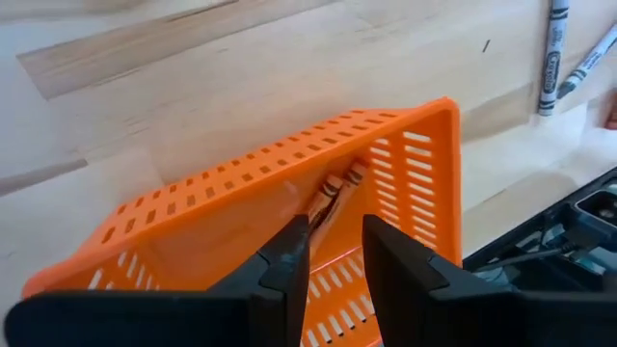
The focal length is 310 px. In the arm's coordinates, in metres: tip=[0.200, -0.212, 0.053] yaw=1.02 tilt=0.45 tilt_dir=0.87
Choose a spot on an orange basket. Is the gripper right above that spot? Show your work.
Orange basket: pixel (194, 237)
Spot straight below the gripper: (275, 166)
Error right in the image ≈ -0.046 m
Error up in the image ≈ -0.030 m
Image right, in the arm's axes = (cos(yaw), sin(yaw)) = (cos(1.02), sin(1.02)) = (0.523, 0.852)
Image up, in the arm's axes = (-sin(yaw), cos(yaw)) = (-0.852, 0.523)
Move = error right · image right + error up · image up = -0.046 · (0.523, 0.852) + (-0.030) · (-0.852, 0.523) = (0.002, -0.055) m
Goal = tip + move = (0.200, -0.212) + (0.002, -0.055) = (0.202, -0.267) m
Distance to move = √(0.002² + (-0.055)²) = 0.055 m
Lined up (within 0.02 m)? 0.055 ≥ 0.02, so no
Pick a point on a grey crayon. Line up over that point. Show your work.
Grey crayon: pixel (599, 52)
Spot straight below the gripper: (275, 166)
Error right in the image ≈ 0.254 m
Error up in the image ≈ 0.053 m
Image right, in the arm's axes = (cos(yaw), sin(yaw)) = (cos(1.02), sin(1.02)) = (0.523, 0.852)
Image up, in the arm's axes = (-sin(yaw), cos(yaw)) = (-0.852, 0.523)
Move = error right · image right + error up · image up = 0.254 · (0.523, 0.852) + 0.053 · (-0.852, 0.523) = (0.088, 0.244) m
Goal = tip + move = (0.200, -0.212) + (0.088, 0.244) = (0.288, 0.032) m
Distance to move = √(0.088² + 0.244²) = 0.259 m
Lined up before moving (within 0.02 m)? 0.259 ≥ 0.02, so no
